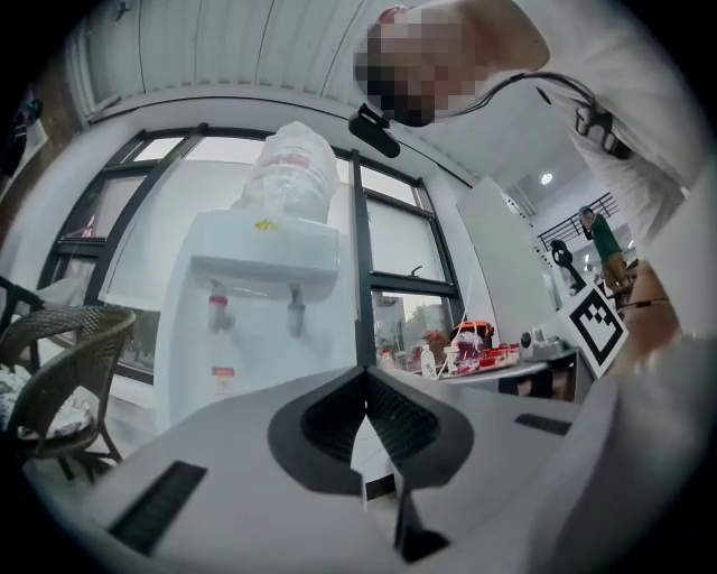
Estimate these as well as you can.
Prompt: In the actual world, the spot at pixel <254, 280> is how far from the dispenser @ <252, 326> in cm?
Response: roughly 7.5 centimetres

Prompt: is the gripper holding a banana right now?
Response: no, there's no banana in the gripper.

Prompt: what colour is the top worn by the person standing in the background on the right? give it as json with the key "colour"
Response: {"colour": "green"}

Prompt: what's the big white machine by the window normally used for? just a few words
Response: dispensing drinking water

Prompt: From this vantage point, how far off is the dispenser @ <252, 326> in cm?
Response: Somewhere near 23.2 centimetres.

